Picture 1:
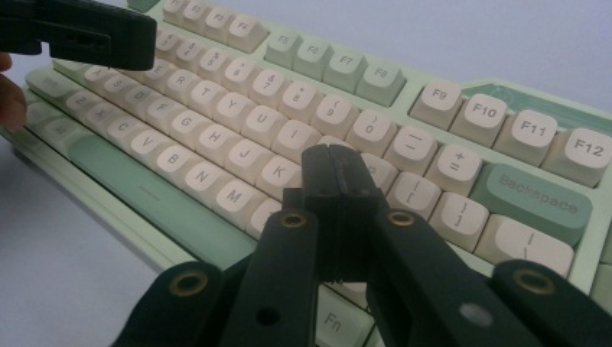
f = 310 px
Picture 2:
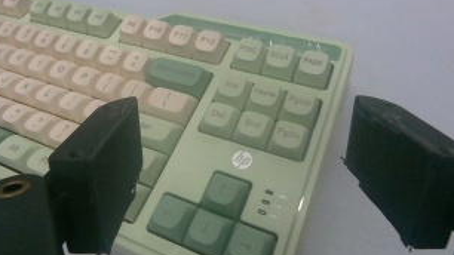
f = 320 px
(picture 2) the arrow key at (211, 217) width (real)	1.7 cm.
